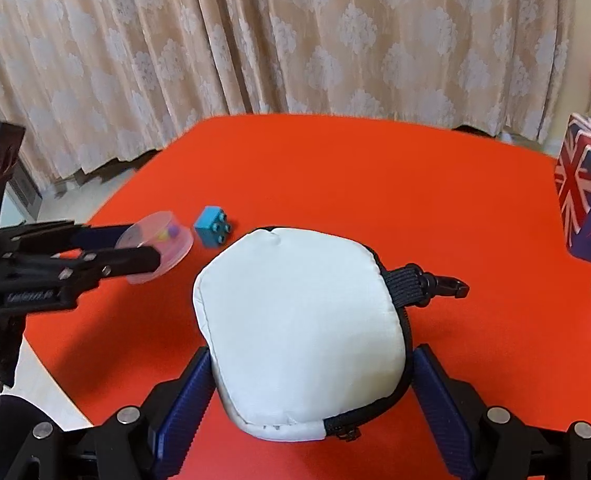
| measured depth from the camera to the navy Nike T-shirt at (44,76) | Navy Nike T-shirt not found. |
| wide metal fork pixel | Wide metal fork not visible. |
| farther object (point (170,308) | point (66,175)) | Point (66,175). |
